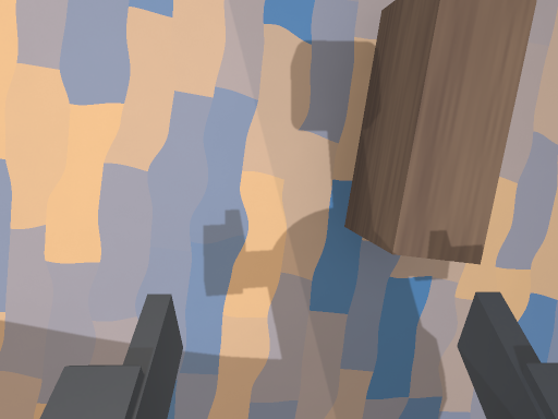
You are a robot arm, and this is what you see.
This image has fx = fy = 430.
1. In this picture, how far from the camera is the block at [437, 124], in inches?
That's 7 inches.
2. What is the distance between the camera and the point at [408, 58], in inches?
Somewhere near 7 inches.
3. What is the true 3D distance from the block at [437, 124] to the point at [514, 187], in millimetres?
Around 107 millimetres, point to point.
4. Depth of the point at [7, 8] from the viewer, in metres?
It's about 0.19 metres away.
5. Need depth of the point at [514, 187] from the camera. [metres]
Approximately 0.24 metres.
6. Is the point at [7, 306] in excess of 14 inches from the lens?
Nope
